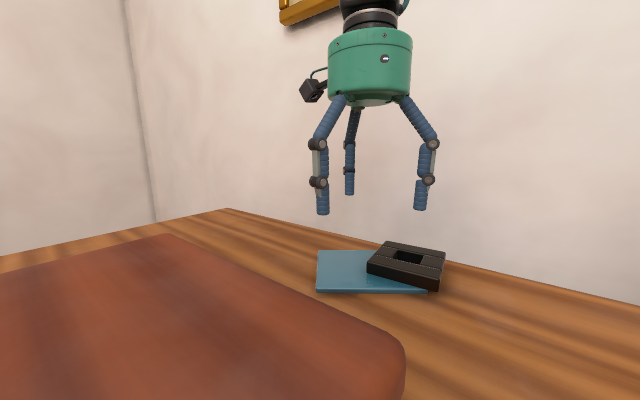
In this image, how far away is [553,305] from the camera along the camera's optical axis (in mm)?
259

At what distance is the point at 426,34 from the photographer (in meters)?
0.54

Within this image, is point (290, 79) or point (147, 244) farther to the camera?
point (290, 79)

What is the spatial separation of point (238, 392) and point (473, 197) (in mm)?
600

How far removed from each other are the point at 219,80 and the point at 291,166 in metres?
0.53

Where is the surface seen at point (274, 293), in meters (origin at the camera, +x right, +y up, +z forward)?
(-0.024, -0.050, 0.128)

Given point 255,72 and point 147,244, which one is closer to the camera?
point 147,244

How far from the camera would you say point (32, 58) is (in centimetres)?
118.9

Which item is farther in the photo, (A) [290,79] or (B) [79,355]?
(A) [290,79]

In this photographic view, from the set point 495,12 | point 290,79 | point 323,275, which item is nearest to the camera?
point 323,275

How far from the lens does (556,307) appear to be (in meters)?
0.26

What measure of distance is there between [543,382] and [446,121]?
1.652 ft

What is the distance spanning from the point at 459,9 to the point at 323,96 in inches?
14.59

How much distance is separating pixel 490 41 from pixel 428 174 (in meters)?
0.40

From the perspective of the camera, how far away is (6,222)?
1.19 meters

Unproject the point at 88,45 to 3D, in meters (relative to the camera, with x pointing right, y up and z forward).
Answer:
(-1.284, 0.857, 1.338)

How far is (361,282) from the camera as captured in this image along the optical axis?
11.41 inches

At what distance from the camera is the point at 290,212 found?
0.90 meters

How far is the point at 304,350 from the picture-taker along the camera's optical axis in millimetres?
92

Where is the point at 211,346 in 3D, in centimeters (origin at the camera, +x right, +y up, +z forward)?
(-4.2, -5.7, 9.4)

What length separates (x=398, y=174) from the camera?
2.083 ft

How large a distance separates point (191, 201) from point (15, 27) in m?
1.11

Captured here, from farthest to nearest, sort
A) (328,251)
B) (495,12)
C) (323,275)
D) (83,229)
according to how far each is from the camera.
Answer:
(83,229), (495,12), (328,251), (323,275)
